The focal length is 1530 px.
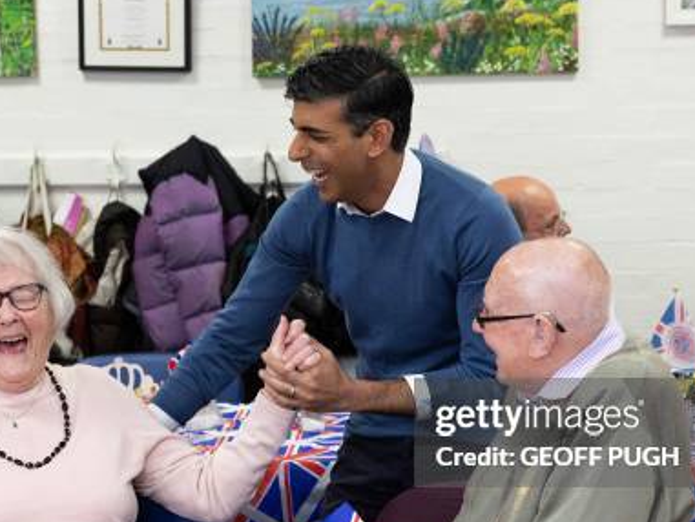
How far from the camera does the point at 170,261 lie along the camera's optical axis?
221 inches

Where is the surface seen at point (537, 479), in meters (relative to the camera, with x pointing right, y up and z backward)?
(0.31, -0.36, -2.54)

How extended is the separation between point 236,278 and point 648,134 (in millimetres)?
1684

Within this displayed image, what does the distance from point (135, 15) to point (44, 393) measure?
326 centimetres

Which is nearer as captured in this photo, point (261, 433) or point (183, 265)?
point (261, 433)

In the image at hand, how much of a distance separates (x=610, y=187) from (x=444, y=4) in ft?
3.11

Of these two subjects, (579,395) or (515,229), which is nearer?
(579,395)

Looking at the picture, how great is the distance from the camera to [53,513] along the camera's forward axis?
9.12 feet

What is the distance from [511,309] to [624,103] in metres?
3.48

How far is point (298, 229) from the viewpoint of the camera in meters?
3.46

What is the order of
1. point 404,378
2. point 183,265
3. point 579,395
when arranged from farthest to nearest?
point 183,265, point 404,378, point 579,395

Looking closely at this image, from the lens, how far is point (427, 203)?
3.31 meters

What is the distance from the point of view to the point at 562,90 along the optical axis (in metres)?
5.91

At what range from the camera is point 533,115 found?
592 cm

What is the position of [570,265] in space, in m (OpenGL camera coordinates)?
(0.37, -0.01, -2.57)

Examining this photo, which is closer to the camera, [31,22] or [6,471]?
[6,471]

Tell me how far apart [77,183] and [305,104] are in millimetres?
2754

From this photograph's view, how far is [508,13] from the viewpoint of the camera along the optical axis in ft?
19.1

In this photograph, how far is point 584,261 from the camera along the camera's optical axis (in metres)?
2.58

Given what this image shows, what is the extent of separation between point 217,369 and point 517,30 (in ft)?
9.08

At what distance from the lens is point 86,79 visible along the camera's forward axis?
5.99 meters

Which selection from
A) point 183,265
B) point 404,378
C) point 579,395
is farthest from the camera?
point 183,265

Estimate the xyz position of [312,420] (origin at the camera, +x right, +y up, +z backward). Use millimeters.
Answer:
(-94, -432, -4142)
